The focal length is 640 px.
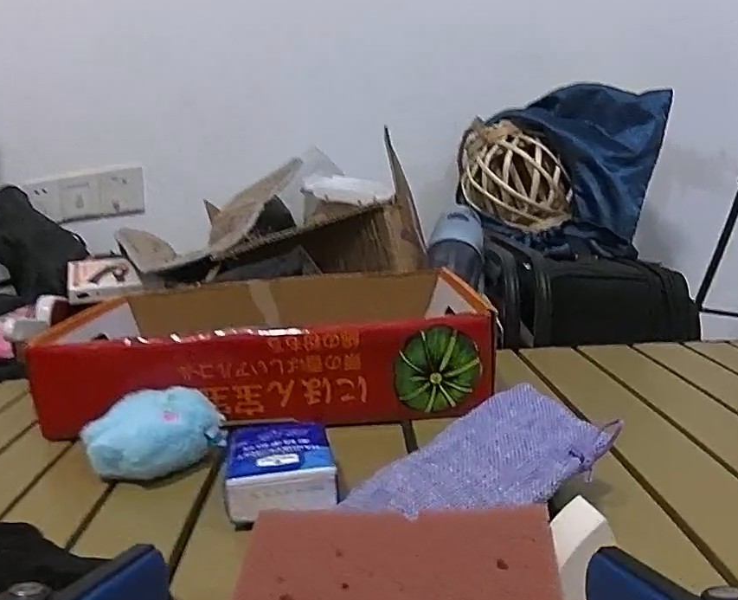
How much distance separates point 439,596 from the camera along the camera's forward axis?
0.169 metres

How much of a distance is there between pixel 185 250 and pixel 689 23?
1.099 metres

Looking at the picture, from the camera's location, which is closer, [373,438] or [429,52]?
[373,438]

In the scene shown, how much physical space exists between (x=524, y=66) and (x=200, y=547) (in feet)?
3.561

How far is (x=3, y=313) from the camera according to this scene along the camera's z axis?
841 millimetres

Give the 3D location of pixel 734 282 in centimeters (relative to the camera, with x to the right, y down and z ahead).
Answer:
(74.9, -6.0, 117.8)

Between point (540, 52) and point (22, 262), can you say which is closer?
point (22, 262)

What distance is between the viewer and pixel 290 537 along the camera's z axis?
0.644 ft

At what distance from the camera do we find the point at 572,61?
44.50 inches

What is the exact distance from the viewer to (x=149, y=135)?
113.1 cm

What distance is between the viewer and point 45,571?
0.206 meters

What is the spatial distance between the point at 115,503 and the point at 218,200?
2.935 ft

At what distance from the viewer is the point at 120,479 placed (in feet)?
1.143

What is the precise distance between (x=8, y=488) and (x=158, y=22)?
1.008 meters

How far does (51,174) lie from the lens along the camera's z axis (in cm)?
113.2

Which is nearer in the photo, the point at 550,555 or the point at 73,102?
the point at 550,555

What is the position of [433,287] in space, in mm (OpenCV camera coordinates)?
(63, -12, 634)

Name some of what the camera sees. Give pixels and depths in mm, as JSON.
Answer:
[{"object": "black sock", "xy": [32, 568], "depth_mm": 208}, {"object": "blue tissue pack", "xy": [283, 468], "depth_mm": 287}, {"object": "light-blue plush", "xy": [153, 438], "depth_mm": 339}, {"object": "purple knitted pouch", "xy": [482, 460], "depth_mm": 269}, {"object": "red cardboard box", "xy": [257, 373], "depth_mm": 411}]
